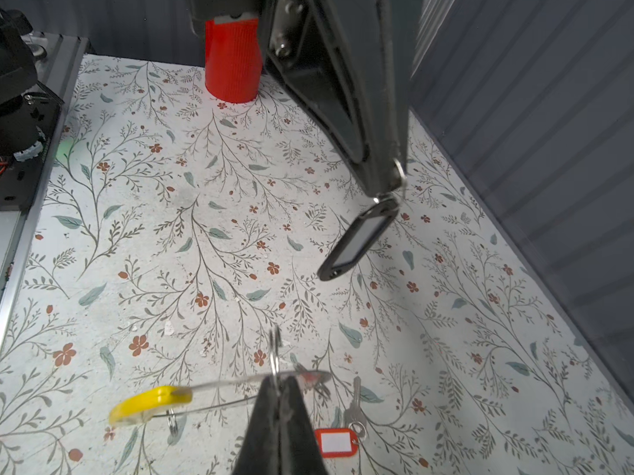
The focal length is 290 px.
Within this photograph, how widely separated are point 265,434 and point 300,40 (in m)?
0.122

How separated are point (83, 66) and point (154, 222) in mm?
358

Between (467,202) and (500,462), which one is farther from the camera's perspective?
(467,202)

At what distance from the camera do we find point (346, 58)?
0.088 meters

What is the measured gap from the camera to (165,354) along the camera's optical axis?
0.281 metres

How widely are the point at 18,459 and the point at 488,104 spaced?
2.682 ft

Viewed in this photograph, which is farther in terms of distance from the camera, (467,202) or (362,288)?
(467,202)

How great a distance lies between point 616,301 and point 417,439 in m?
0.378

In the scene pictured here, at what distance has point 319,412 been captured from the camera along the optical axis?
30.4cm

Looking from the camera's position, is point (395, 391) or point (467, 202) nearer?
point (395, 391)

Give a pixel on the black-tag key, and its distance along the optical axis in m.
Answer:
(359, 239), 0.117 m

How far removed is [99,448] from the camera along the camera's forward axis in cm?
22.8

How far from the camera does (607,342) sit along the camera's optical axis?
49.7cm

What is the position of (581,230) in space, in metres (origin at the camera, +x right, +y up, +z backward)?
(0.406, 0.012, -0.511)

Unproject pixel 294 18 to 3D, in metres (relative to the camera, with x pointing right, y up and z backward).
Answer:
(-0.009, 0.074, -0.102)

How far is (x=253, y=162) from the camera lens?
1.541ft

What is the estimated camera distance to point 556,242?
0.542 m

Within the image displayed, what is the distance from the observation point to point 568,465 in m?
0.369
